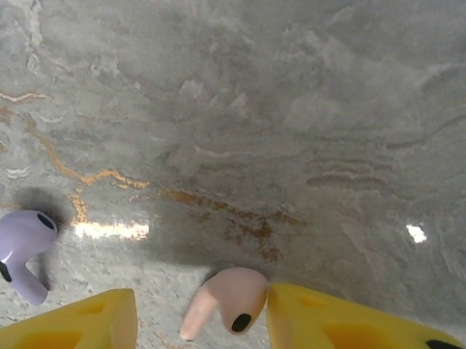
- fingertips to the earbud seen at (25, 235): 51 mm
